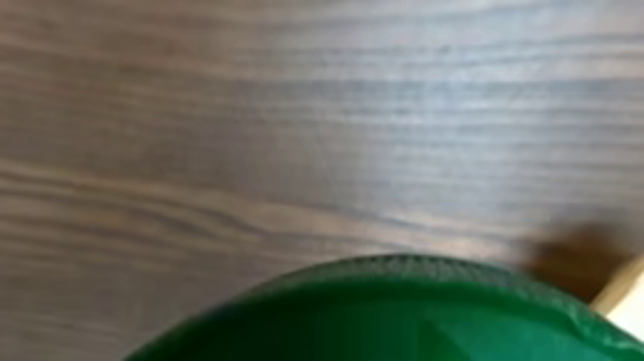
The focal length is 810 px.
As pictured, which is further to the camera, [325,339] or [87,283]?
[87,283]

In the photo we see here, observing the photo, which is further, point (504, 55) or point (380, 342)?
point (504, 55)

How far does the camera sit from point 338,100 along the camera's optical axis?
0.974 ft

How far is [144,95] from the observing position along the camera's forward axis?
295mm

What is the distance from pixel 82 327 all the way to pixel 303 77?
12.2cm

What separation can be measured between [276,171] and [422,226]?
0.058m

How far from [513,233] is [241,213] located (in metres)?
0.103

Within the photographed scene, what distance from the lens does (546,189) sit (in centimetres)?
30.3

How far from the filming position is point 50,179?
0.297 metres

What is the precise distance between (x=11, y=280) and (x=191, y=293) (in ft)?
0.211

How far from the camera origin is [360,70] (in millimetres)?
296

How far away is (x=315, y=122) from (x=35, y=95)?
99 mm

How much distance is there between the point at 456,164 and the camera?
0.301 meters

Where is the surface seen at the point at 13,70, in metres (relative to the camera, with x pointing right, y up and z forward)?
(-0.107, 0.039, 0.293)

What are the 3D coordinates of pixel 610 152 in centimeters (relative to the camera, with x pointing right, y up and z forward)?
(11.1, 1.1, 30.2)

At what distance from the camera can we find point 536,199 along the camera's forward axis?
0.995 ft

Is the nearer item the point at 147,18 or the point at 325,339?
the point at 325,339

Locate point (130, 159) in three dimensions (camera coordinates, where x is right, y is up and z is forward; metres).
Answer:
(-0.068, 0.008, 0.297)

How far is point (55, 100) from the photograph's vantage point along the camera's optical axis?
294 mm

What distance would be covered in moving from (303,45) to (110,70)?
69 millimetres

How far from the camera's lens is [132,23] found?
29.2cm
